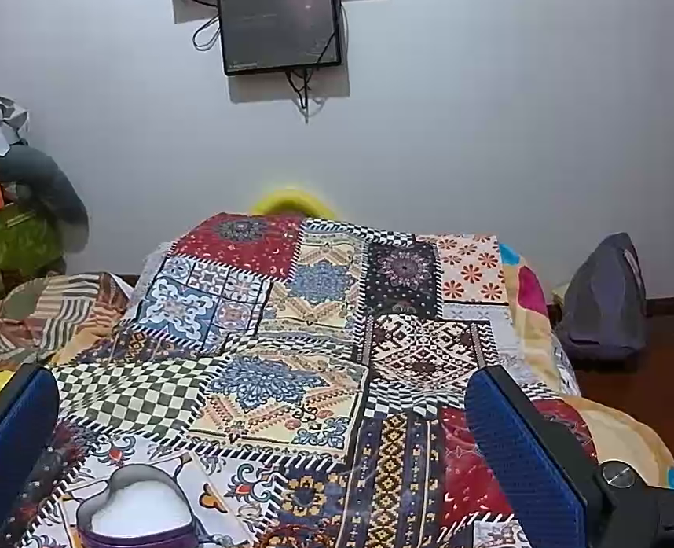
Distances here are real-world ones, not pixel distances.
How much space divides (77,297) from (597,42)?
5.953ft

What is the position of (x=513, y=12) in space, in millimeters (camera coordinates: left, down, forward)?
(-614, -827, 1356)

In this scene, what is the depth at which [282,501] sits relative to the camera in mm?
411

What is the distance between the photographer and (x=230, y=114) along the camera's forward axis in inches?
62.71

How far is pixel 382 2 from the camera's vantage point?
139.4 centimetres

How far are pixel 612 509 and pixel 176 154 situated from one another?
178.2 cm

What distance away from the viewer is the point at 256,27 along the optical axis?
4.590ft

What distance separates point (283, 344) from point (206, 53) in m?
1.209

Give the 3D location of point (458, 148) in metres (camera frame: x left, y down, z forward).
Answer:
(-0.417, -0.411, 1.560)

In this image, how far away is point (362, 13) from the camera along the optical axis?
55.73 inches

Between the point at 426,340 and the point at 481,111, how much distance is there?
101.7 centimetres

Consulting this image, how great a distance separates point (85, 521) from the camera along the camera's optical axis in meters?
0.317

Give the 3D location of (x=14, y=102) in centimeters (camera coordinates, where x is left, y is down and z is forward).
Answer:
(121.6, -64.9, 147.0)

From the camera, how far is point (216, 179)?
1.690 meters

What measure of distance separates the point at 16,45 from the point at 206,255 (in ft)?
5.009

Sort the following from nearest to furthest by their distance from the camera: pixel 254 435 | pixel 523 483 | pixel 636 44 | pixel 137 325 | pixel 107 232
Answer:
pixel 523 483, pixel 254 435, pixel 137 325, pixel 636 44, pixel 107 232

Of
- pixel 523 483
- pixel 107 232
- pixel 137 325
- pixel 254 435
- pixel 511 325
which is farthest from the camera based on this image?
pixel 107 232

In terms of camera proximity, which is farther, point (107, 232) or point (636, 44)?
point (107, 232)

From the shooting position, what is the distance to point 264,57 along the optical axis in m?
1.436

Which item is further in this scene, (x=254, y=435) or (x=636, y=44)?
(x=636, y=44)

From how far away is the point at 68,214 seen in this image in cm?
171.6

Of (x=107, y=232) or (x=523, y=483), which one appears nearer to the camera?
(x=523, y=483)

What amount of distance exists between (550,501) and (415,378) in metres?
0.622
